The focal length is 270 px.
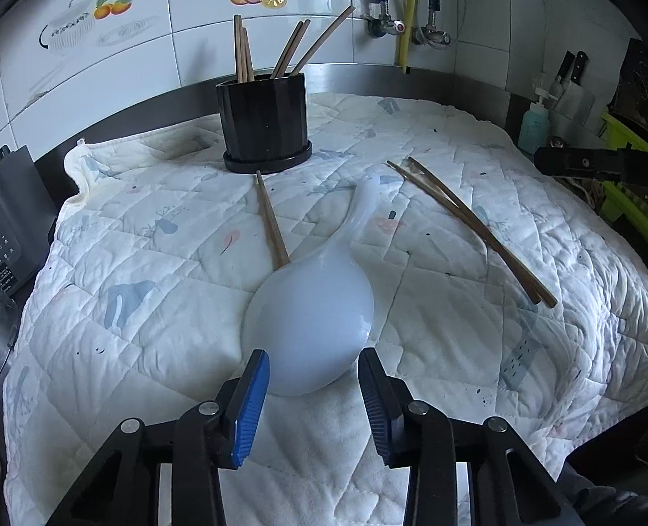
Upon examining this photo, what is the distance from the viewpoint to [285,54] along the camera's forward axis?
28.2 cm

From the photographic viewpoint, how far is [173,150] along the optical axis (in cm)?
35.9

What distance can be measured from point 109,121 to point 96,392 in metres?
0.398

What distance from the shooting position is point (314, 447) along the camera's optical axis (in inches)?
3.97

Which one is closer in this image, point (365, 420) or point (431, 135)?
point (365, 420)

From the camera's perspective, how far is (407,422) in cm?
7.0

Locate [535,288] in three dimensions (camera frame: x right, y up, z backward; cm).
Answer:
(16.0, -1.6, -16.1)

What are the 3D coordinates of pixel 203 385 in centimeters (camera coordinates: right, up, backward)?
(-6.2, -6.2, -12.1)

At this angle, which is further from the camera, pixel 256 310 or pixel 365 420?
pixel 256 310

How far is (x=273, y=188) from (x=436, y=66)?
0.585 meters

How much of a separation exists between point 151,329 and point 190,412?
0.102 meters

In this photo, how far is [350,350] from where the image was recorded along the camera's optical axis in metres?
0.131

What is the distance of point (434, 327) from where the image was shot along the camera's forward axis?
0.473 ft

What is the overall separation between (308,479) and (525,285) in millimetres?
176

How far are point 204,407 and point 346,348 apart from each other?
0.255 ft

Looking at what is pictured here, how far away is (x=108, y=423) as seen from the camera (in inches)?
3.81

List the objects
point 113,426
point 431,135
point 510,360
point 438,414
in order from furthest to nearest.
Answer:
1. point 431,135
2. point 510,360
3. point 113,426
4. point 438,414

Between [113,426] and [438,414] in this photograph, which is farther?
[113,426]

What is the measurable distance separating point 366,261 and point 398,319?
0.162 feet

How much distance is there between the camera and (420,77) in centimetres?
49.1

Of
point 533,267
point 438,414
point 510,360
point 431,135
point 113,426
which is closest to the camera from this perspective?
point 438,414

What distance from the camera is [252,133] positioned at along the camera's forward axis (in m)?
0.266

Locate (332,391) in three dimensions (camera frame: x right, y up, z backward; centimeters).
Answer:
(0.5, -6.1, -12.1)
